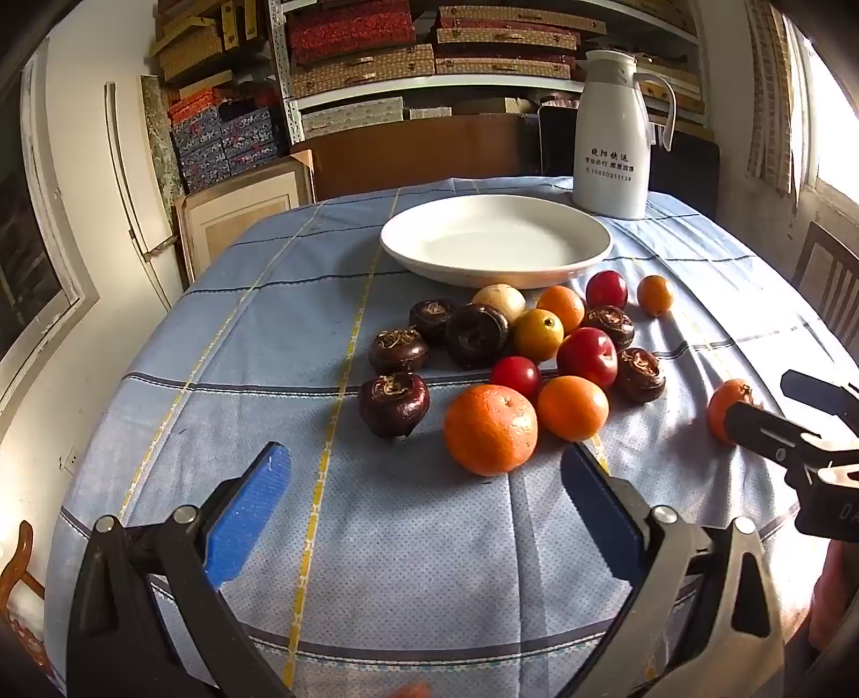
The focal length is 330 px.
Viewing this image upside down (turned, not mirrored), which side of the white thermos jug seen at [612, 137] is the dark chestnut seen at [392, 403] on, right or left?
A: right B: left
A

If the photo is revealed on screen with an upward wipe, which of the tangerine seen at [490, 425] or the white thermos jug seen at [612, 137] shows up first?
A: the tangerine B: the white thermos jug
A

Going sideways from the right border of the picture to the dark chestnut seen at [392, 403], would the path cross the white thermos jug seen at [612, 137]'s horizontal position?
A: no B: yes
B

